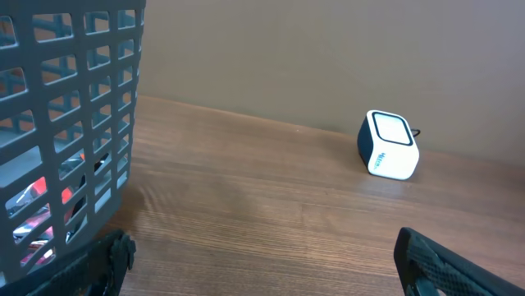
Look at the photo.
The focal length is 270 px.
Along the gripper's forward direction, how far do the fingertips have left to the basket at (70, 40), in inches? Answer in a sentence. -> The basket at (70, 40) lies ahead of the gripper tips, along the gripper axis, by 3.7in.
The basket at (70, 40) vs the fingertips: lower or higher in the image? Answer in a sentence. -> In the image, the basket at (70, 40) appears higher than the fingertips.
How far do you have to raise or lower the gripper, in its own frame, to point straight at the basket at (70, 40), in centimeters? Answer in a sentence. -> The gripper's vertical error to the basket at (70, 40), expressed in its own frame, is 6.1cm up.
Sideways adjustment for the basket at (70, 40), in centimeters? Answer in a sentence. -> The horizontal offset in the image from the tool tip to the basket at (70, 40) is 11.2cm left.
